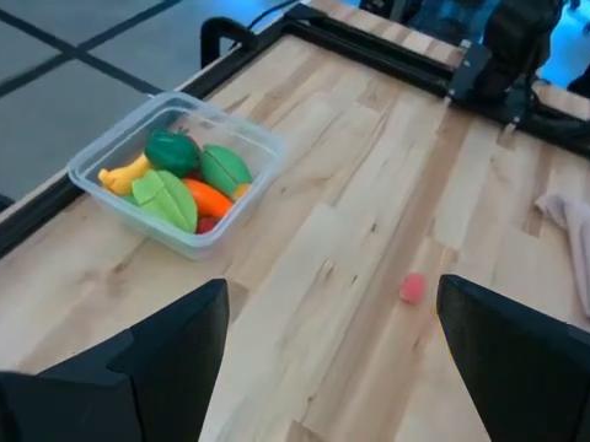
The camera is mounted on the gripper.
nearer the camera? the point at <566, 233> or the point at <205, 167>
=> the point at <205, 167>
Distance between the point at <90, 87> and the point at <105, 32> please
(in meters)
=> 0.50 m
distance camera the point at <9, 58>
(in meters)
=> 1.89 m
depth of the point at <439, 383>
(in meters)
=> 0.37 m
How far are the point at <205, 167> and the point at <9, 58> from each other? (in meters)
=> 2.05 m
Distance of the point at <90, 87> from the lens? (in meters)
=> 1.85 m
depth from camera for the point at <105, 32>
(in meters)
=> 2.14 m
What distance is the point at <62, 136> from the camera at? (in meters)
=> 1.64 m
